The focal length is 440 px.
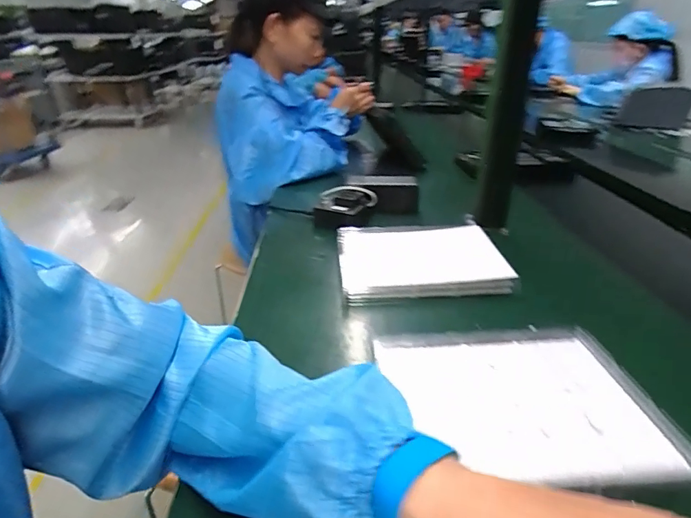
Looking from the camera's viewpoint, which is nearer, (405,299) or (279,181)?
(405,299)

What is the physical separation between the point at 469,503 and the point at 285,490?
9.1cm

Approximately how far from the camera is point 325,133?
100.2cm

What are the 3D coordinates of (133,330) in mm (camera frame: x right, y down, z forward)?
(-135, 46, 278)

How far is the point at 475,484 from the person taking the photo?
0.211 meters

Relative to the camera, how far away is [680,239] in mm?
725

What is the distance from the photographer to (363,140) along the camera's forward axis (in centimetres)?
127.3

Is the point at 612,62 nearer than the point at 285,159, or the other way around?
the point at 285,159

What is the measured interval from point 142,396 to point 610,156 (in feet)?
5.104

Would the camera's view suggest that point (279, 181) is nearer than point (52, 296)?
No

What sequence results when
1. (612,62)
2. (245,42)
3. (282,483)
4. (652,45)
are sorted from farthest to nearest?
(612,62) → (652,45) → (245,42) → (282,483)

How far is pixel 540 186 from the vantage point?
100.2cm

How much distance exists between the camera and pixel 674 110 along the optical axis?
139.6 cm

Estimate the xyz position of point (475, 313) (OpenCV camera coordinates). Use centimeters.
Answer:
(15.8, 6.5, 53.1)

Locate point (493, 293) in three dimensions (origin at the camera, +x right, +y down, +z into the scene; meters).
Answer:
(0.181, 0.042, 0.537)

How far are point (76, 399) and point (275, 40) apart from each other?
3.145 feet

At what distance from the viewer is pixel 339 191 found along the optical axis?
74.7 centimetres

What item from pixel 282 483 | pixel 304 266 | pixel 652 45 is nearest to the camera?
pixel 282 483

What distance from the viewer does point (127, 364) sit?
0.883 ft

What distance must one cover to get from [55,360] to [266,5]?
102.4 centimetres

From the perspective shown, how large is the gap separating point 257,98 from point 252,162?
158 mm

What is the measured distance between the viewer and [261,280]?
618 millimetres

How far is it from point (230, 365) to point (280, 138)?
2.415 ft
